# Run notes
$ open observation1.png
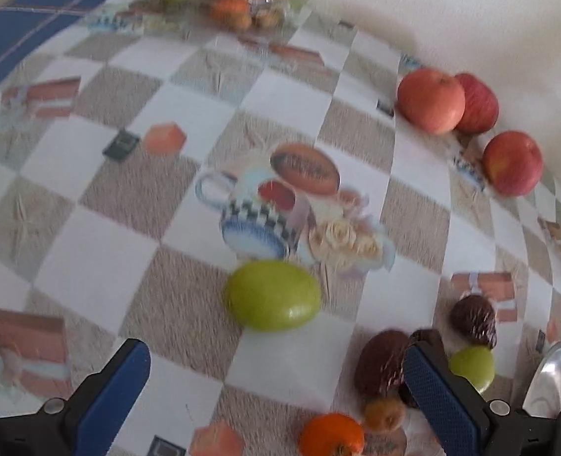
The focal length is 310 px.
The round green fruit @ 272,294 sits 15cm from the camera.
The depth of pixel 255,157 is 22cm.
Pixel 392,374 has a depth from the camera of 15cm.
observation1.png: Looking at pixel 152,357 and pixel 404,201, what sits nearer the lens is pixel 152,357.
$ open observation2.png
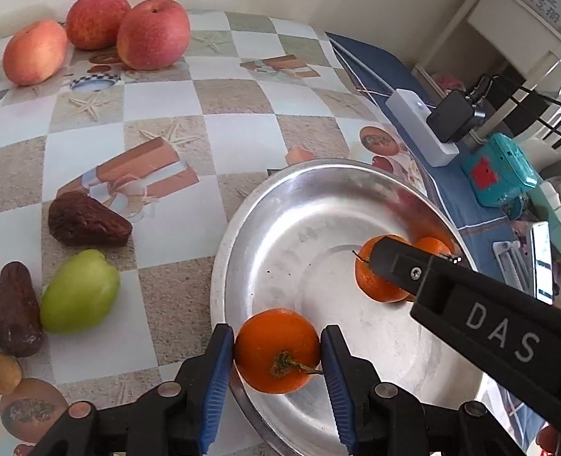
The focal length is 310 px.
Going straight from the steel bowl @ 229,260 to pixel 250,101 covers 17cm.
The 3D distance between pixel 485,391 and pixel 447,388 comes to 7cm.
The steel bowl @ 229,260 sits 16cm from the camera.
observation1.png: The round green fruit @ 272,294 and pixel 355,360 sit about 8cm from each other.
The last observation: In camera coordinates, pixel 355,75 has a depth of 39cm.
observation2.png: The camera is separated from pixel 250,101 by 27cm.
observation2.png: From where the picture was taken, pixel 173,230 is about 19cm away.
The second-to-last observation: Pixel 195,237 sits 18cm from the camera.
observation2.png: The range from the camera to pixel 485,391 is 22cm.
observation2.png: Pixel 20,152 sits 17cm from the camera.
